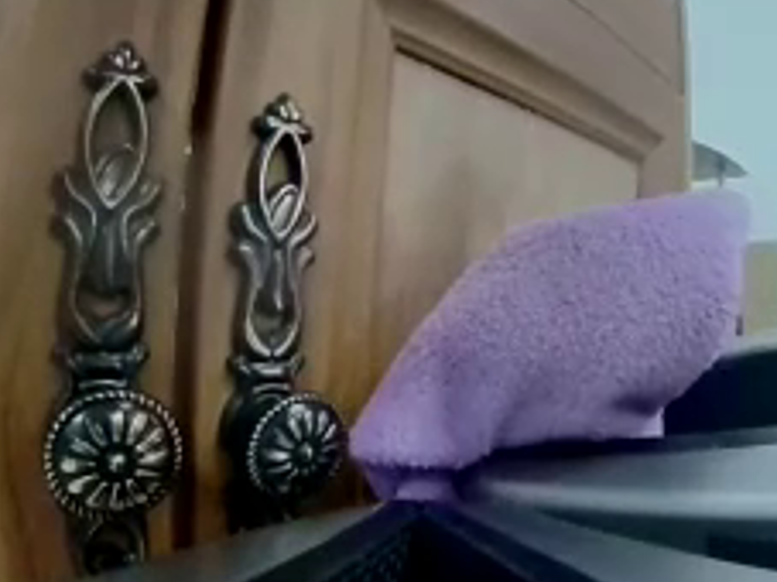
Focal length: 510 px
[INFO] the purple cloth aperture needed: 4.4 centimeters
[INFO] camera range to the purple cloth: 9.7 centimeters
